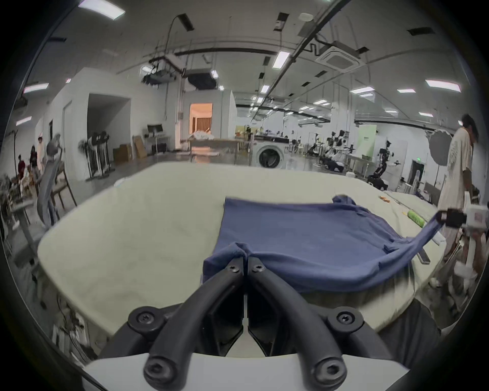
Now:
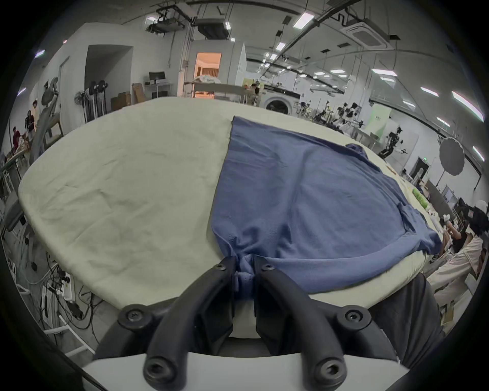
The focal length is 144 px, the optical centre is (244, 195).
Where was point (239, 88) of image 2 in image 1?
[231, 141]
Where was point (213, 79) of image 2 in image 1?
[206, 135]
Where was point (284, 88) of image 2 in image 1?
[273, 136]
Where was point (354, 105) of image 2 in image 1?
[342, 132]
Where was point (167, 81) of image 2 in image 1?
[165, 133]
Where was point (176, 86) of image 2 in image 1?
[173, 138]
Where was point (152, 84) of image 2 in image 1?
[151, 137]
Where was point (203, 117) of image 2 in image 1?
[199, 202]
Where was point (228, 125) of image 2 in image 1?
[222, 212]
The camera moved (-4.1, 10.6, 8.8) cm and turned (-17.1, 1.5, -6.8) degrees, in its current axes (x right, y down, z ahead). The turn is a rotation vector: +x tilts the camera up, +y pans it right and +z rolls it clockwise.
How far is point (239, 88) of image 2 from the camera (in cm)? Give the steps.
Same point in image 1: (231, 141)
Lens distortion: too large to triangulate
Depth ≈ 168.9 cm
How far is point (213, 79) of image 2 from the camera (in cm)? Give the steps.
Same point in image 1: (206, 135)
Lens distortion: too large to triangulate
Depth ≈ 169.4 cm
